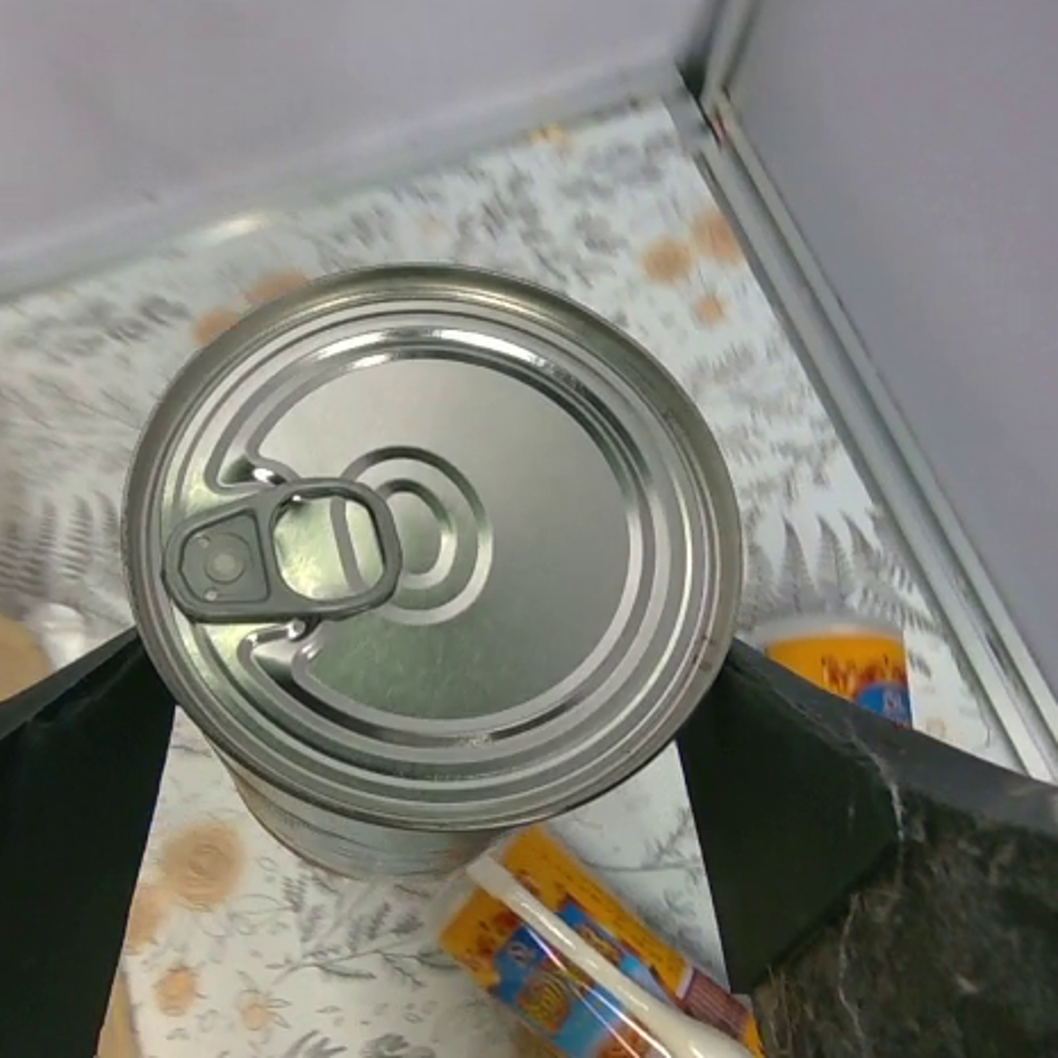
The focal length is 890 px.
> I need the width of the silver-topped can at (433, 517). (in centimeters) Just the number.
7.8
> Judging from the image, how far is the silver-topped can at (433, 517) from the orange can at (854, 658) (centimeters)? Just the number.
31.9
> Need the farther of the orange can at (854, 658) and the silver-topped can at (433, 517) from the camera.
orange can
